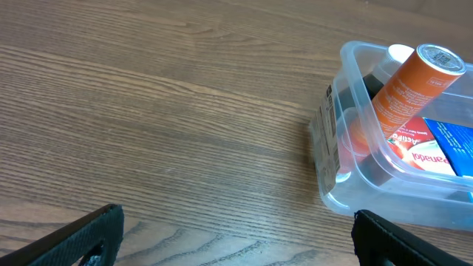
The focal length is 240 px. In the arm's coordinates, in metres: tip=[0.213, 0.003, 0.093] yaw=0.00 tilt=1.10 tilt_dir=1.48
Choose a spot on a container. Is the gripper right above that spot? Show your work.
Container: pixel (419, 204)
Where the gripper would land: (208, 260)
Error right in the picture ≈ 0.170 m
Error up in the picture ≈ 0.042 m
Picture right, in the arm's axes = (cos(yaw), sin(yaw)) = (cos(0.00), sin(0.00)) = (1.000, 0.000)
Picture up, in the arm's axes = (-sin(yaw), cos(yaw)) = (0.000, 1.000)
Move = error right · picture right + error up · picture up = 0.170 · (1.000, 0.000) + 0.042 · (0.000, 1.000) = (0.170, 0.042) m
New position = tip + move = (0.213, 0.003) + (0.170, 0.042) = (0.383, 0.045) m
Length of the move = √(0.170² + 0.042²) = 0.175 m
Lined up (within 0.02 m)? 0.175 ≥ 0.02, so no
